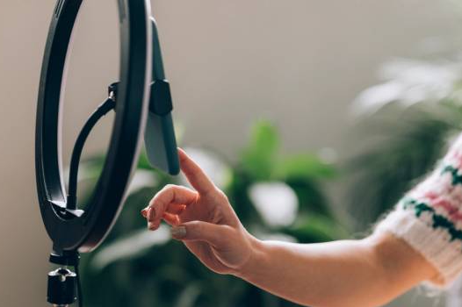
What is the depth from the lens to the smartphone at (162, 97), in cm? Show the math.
Edge pixels: (152, 18), (169, 174)
Physical span across the view: about 14.9 cm
Apparent span = sqrt((169 - 152)^2 + (174 - 18)^2) = 157 px
Focal length: about 1300 px
Depth = focal length * physical span / apparent span = 1300 * 14.9 / 157 = 123.4 cm
